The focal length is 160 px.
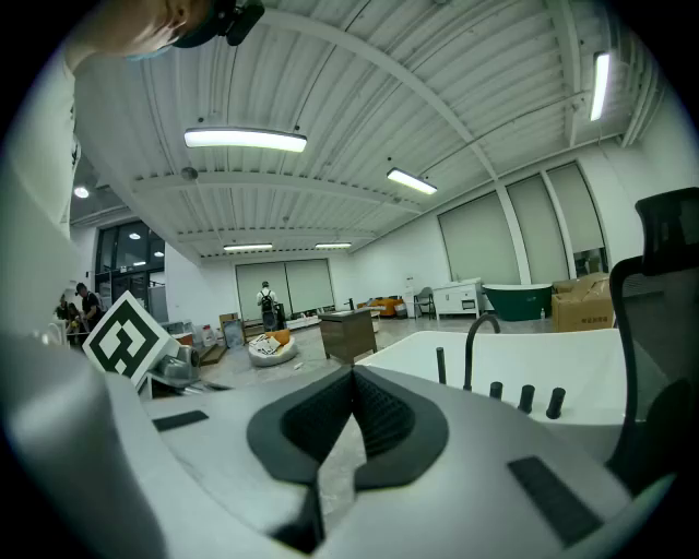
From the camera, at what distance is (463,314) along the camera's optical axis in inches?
135.47

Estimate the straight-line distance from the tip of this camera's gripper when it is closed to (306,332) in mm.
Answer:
5247

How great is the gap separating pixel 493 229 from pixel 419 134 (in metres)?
2.559

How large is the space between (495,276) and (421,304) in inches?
75.01

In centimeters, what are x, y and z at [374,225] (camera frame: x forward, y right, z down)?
(501.7, 67.3, -181.4)

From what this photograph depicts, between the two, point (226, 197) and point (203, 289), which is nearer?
point (226, 197)

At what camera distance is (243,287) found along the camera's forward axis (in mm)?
4935

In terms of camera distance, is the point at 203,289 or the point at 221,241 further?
the point at 203,289

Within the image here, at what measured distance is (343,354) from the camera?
206.2 cm

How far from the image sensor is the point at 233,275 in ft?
15.420

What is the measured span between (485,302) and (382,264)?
348.2 centimetres

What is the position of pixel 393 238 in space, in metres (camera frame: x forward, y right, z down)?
(5.229, 1.345, -1.458)

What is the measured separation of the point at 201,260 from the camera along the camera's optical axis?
13.660 feet

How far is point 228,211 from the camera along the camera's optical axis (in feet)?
8.388

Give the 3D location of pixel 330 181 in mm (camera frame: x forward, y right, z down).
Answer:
(2553, -381, -1732)

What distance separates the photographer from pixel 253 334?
4.718 metres

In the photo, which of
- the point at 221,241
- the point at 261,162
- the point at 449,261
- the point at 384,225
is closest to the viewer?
the point at 261,162

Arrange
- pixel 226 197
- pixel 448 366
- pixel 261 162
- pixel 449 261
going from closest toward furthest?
1. pixel 448 366
2. pixel 261 162
3. pixel 226 197
4. pixel 449 261

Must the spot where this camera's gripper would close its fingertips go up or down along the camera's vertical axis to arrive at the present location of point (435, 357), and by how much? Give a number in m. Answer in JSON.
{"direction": "down", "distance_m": 0.548}

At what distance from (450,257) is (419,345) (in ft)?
11.178

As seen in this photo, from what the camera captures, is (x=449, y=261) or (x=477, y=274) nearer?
(x=477, y=274)

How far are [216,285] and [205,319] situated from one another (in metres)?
1.121

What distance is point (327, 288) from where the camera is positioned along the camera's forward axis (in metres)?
6.454

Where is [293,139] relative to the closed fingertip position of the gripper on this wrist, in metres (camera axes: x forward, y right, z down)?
(1.167, -0.579, -1.473)

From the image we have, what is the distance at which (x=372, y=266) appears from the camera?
618.3 cm

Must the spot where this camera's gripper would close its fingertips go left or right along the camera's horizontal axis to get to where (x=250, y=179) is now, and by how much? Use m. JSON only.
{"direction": "left", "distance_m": 1.408}

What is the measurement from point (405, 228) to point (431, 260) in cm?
130.8
